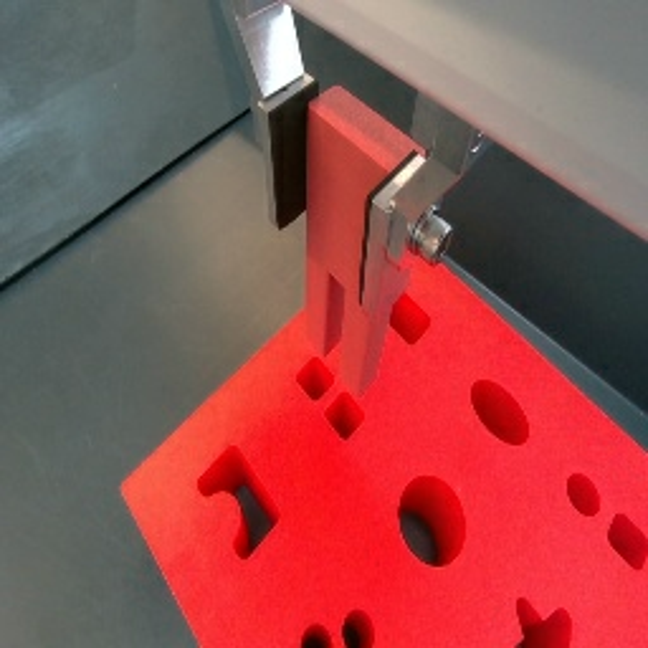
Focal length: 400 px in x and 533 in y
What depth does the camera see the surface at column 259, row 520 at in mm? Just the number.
244
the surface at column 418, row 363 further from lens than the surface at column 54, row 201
no
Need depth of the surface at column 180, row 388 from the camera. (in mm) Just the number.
289
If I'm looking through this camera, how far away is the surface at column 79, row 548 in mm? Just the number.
238
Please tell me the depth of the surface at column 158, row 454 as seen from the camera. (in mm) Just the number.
215
